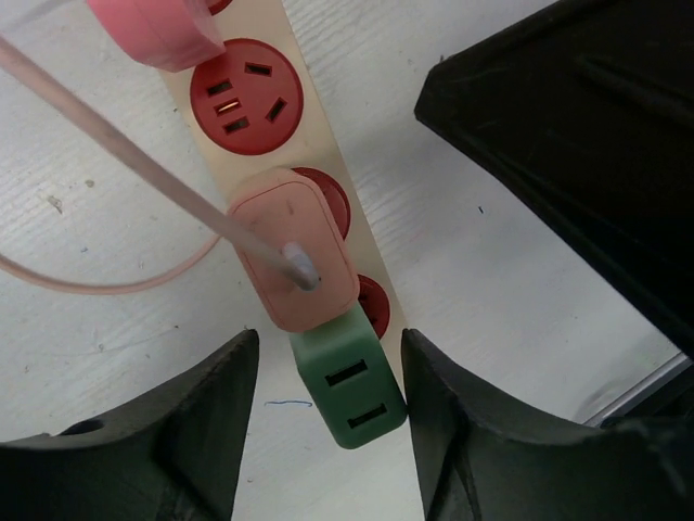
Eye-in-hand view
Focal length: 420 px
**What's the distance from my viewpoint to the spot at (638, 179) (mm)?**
~69 mm

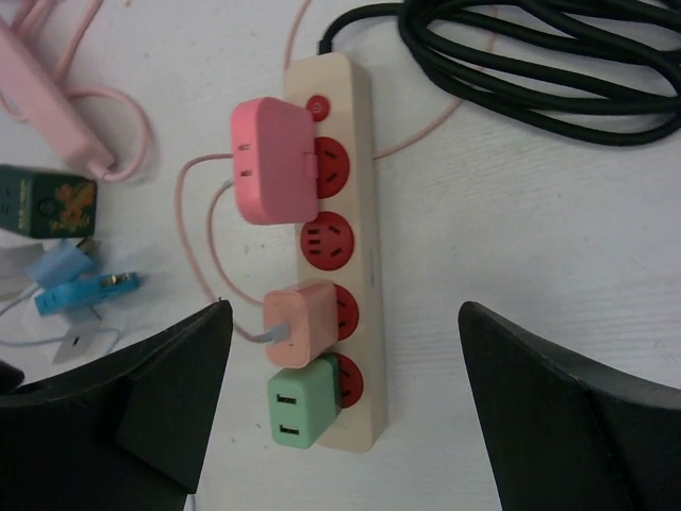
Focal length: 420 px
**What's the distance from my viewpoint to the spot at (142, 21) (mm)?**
~341 mm

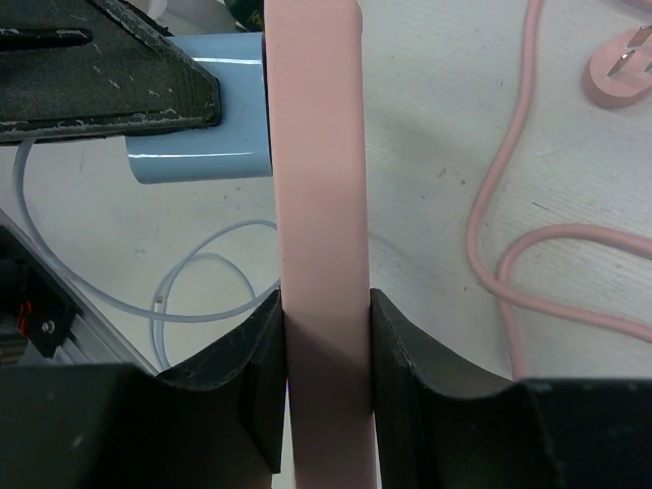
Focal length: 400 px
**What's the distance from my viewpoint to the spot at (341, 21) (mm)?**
~114 mm

